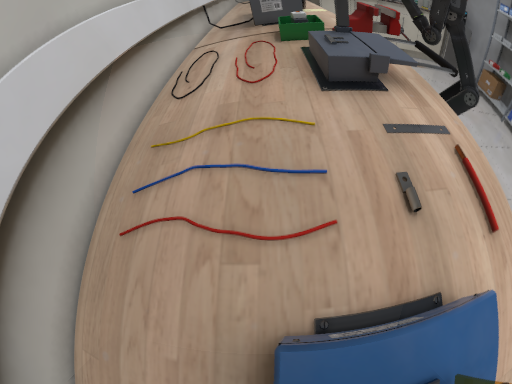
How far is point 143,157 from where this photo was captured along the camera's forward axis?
32.6 centimetres

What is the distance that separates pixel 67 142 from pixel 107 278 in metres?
0.212

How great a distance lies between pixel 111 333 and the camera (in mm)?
170

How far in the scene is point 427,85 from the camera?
31.0 centimetres

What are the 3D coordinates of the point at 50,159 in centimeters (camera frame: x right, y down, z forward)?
(-29.2, -4.6, 18.6)

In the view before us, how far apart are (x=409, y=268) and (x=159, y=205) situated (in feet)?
1.017

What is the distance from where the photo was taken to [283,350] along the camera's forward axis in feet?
0.338

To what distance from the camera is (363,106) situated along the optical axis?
293 mm

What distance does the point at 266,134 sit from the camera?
0.958ft

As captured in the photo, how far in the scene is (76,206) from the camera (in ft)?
0.767

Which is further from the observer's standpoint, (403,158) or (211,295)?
(403,158)

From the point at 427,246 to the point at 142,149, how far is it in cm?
45.7

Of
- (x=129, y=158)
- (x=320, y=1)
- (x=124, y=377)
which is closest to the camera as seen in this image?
(x=124, y=377)

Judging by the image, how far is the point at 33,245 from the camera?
0.484 ft

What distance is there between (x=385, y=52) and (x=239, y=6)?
1926 mm

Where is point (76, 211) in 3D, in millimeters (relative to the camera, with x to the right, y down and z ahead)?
(-278, 30, 233)

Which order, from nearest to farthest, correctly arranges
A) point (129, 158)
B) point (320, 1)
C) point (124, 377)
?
point (124, 377)
point (129, 158)
point (320, 1)

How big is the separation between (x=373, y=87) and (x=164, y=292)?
0.466m

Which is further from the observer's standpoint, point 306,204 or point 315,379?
point 306,204

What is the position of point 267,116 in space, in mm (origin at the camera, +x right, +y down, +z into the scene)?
(18, -121, 315)

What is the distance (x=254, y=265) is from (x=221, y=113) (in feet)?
0.872

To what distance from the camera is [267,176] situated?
0.824ft
